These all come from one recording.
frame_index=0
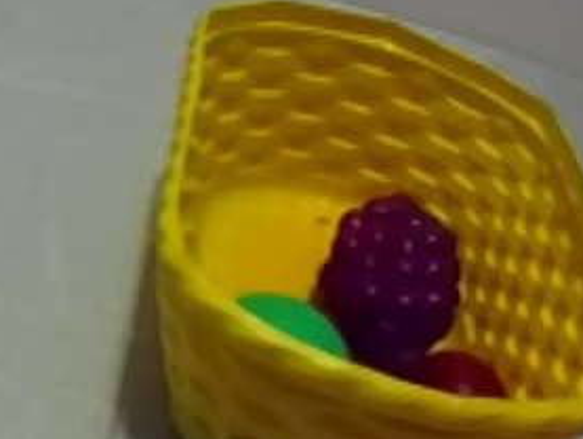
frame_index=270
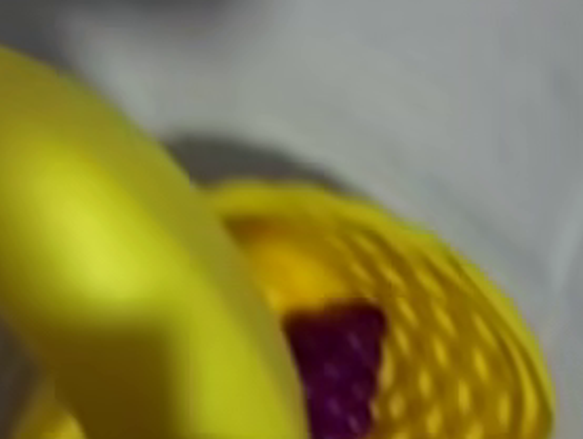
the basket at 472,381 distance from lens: 31.6 centimeters.
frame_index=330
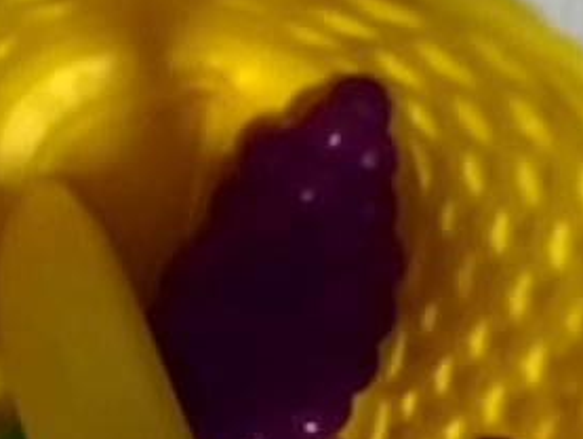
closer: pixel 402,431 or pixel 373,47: Pixel 373,47.
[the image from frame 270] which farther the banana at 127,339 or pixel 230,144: Pixel 230,144.
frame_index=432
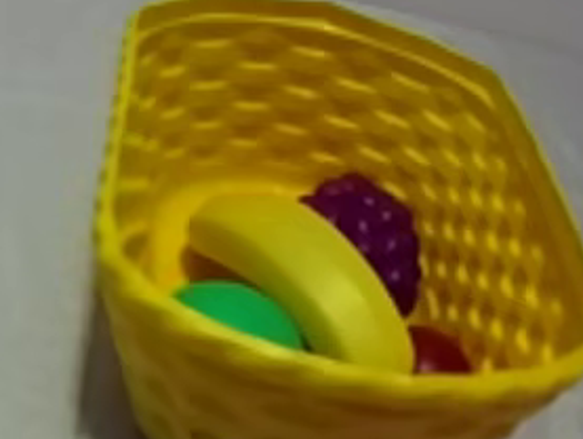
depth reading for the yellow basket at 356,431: 23.4 centimeters.
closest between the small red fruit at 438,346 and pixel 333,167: The small red fruit at 438,346.
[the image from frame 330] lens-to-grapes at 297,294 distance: 20.4 centimeters.
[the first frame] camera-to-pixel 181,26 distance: 53.8 centimeters.
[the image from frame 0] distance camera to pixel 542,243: 36.0 centimeters.
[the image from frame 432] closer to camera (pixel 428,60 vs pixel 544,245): Pixel 544,245.
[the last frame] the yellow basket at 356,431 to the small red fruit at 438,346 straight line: 9.7 centimeters.
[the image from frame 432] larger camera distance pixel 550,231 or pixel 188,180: Pixel 188,180.
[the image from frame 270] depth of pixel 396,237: 24.7 centimeters.
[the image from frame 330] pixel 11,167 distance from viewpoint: 22.1 centimeters.
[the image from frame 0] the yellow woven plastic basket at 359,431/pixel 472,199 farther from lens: Pixel 472,199.
